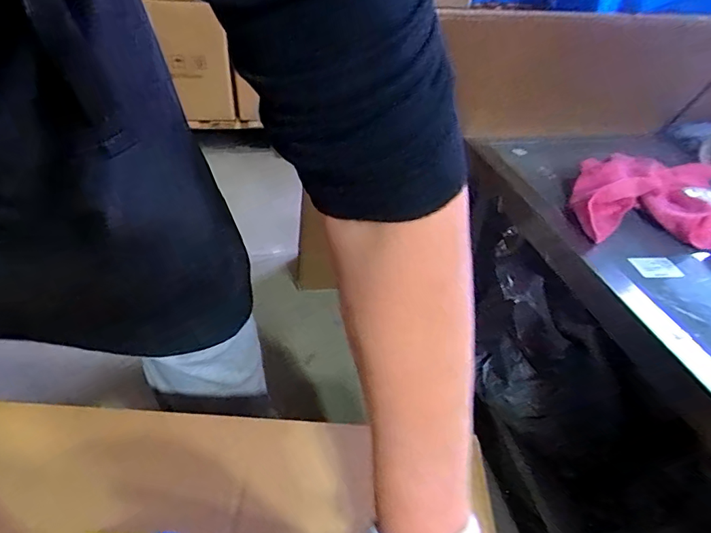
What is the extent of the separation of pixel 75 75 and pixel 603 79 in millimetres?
364

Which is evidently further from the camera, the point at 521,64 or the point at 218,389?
the point at 218,389

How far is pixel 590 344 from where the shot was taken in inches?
19.53

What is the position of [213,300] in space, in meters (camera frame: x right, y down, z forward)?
(-0.141, 0.034, 0.481)

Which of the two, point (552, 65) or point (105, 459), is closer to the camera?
point (105, 459)

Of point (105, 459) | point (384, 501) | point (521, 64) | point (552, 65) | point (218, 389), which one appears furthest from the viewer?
point (218, 389)

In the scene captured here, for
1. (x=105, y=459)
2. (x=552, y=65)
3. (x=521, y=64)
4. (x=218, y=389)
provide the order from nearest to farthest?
(x=105, y=459)
(x=552, y=65)
(x=521, y=64)
(x=218, y=389)

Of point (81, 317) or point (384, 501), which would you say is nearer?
point (384, 501)

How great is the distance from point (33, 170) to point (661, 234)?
579mm

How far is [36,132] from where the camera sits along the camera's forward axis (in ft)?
1.150

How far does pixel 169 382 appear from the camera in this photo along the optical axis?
0.543 meters

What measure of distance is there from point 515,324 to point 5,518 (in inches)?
20.71

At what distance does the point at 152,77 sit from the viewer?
411 mm

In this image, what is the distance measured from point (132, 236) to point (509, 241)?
411 mm

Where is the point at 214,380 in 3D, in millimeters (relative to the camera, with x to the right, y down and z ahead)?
(-160, 130, 550)

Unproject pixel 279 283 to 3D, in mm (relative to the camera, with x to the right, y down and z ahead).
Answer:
(-178, 40, 1135)

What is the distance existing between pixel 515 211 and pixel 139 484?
0.468m

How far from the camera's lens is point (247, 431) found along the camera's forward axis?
404 mm

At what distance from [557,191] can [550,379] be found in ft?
0.733

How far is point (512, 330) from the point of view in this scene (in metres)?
0.611

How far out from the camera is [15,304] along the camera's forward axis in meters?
0.425

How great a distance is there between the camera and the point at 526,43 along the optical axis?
475 millimetres

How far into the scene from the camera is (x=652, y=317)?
1.300 ft
